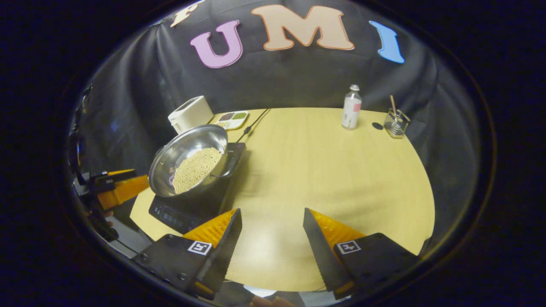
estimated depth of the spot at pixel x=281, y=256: 228 mm
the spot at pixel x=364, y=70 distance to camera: 379 mm
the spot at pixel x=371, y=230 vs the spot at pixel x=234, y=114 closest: the spot at pixel x=371, y=230
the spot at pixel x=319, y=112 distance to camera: 587 mm
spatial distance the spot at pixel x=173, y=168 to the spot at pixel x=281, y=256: 433 mm
